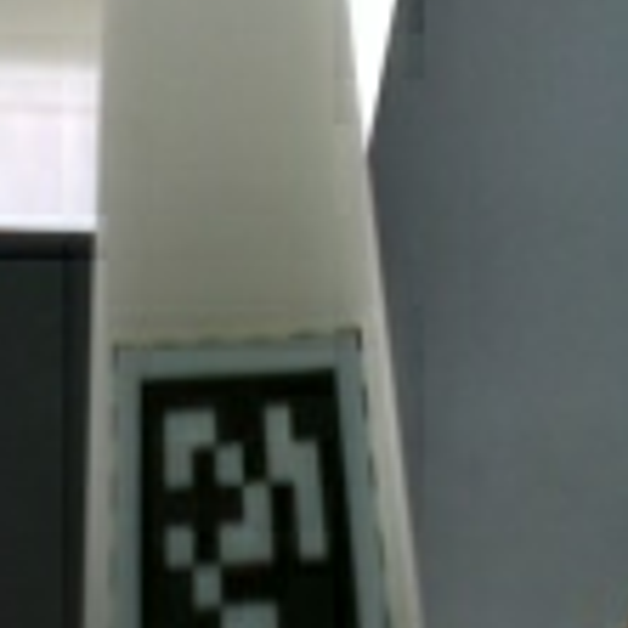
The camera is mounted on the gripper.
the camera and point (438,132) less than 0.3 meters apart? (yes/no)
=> Yes.
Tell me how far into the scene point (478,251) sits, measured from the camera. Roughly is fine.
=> Point (478,251) sits about 27 centimeters away.
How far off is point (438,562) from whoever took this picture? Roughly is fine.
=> Close to 34 centimeters.
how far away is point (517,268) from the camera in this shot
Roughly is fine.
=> About 28 centimeters.
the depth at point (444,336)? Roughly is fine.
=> Point (444,336) sits about 28 centimeters away.
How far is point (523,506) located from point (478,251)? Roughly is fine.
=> Close to 8 centimeters.
